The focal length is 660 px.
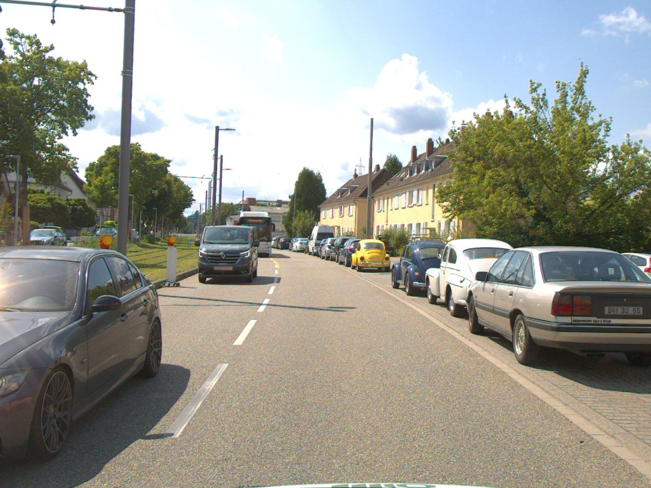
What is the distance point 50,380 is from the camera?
15.4 feet

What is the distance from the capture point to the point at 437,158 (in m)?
56.3

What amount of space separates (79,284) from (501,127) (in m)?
28.9

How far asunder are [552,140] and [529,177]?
4.22 m

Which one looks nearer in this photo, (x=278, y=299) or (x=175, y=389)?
(x=175, y=389)

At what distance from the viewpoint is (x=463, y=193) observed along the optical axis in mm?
38580

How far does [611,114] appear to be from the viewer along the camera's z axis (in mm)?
37735

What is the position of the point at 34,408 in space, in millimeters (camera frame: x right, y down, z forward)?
(-1964, 1059, 4515)

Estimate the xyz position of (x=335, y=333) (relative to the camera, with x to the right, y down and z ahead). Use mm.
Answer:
(170, 1404, 10834)

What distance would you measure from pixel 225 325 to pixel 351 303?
15.6 ft

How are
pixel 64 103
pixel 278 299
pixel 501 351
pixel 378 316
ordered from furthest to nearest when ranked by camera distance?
pixel 64 103, pixel 278 299, pixel 378 316, pixel 501 351

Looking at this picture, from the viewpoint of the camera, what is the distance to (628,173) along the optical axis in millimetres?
32871

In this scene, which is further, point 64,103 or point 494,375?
point 64,103

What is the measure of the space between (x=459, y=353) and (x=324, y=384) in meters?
2.71

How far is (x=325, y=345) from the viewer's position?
9586 millimetres

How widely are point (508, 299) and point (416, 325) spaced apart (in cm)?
319

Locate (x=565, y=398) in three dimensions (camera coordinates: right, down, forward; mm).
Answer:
(2365, 1456, 6412)

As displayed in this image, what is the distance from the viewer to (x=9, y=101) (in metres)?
32.4

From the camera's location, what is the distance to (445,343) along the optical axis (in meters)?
9.82

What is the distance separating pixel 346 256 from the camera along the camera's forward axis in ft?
118

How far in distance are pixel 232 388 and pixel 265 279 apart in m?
17.7

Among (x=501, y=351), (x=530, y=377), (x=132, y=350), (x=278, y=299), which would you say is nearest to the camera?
(x=132, y=350)

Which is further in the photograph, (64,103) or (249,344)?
(64,103)
